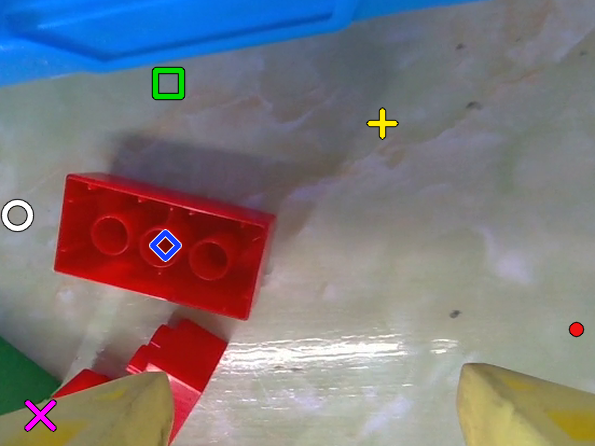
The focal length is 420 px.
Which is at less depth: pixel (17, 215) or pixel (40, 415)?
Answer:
Pixel (40, 415)
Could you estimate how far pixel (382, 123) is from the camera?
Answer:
0.139 metres
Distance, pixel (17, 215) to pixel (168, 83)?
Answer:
0.076 metres
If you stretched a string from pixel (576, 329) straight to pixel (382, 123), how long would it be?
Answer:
0.100 metres
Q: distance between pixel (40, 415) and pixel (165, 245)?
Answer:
0.067 metres
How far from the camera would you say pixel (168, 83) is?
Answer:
0.143 metres
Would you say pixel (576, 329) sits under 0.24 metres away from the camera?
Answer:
Yes
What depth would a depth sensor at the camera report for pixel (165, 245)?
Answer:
0.134 metres
